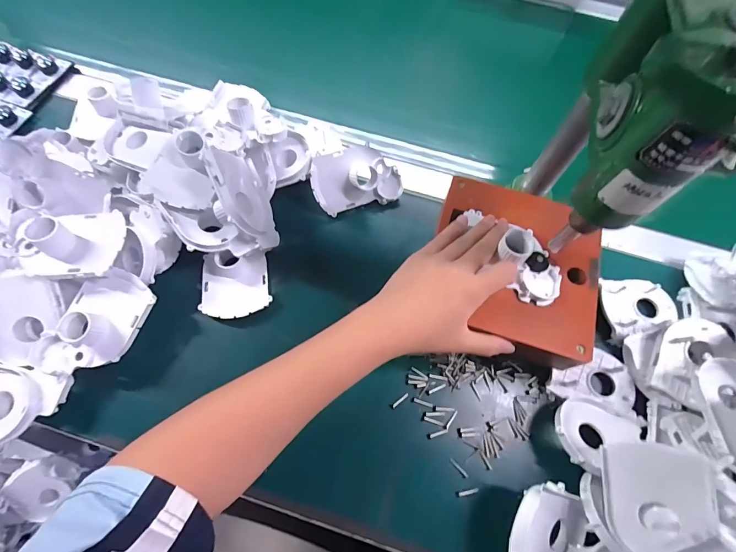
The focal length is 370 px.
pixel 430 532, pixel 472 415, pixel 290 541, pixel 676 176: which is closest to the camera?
pixel 676 176

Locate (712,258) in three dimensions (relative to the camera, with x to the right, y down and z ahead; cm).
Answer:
(37.1, -1.9, 39.6)

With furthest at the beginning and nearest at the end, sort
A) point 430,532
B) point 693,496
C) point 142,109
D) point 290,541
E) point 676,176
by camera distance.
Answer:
1. point 290,541
2. point 142,109
3. point 430,532
4. point 693,496
5. point 676,176

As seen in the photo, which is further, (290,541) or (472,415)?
(290,541)

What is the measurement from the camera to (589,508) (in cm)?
28.6

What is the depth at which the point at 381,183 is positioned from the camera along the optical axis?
424 mm

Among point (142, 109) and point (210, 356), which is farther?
point (142, 109)

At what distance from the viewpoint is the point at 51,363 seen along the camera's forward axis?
12.56 inches

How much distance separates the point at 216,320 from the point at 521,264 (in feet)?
0.964

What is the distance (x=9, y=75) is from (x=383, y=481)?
64.7 cm

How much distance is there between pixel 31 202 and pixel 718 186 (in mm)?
1111

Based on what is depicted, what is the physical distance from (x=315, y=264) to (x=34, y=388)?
0.883 feet

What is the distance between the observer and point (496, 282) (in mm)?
292

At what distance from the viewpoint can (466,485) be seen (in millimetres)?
323

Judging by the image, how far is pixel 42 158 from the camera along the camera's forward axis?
341 millimetres

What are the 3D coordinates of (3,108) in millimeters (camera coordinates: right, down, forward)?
(-432, -198, 435)

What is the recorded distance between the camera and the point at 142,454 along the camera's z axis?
254 mm

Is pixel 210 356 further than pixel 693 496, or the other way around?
pixel 210 356

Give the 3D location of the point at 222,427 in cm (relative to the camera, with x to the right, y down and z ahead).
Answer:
(-10.5, 10.9, 26.5)

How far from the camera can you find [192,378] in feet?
1.170

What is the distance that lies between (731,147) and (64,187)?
1.636 ft

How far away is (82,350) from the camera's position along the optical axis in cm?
32.4
